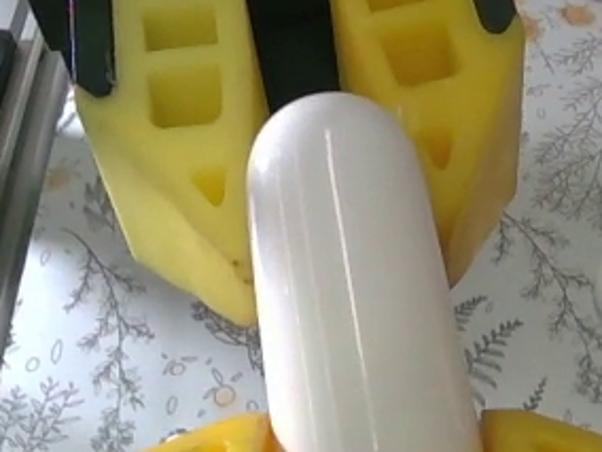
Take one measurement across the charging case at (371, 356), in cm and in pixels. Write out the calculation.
True size ≈ 2.0 cm
Edges: (265, 371), (458, 344)
Size in pixels = √((458 - 265)² + (371 - 344)²) = 195 px
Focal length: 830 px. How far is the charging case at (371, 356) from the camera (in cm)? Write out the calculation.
Depth = focal length × true size / size in pixels = 830 × 2.0 / 195 = 8.5 cm
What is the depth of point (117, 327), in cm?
37.9
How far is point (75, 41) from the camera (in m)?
0.12
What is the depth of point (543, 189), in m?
0.42
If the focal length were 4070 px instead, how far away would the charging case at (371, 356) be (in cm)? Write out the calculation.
Depth = focal length × true size / size in pixels = 4070 × 2.0 / 195 = 41.7 cm
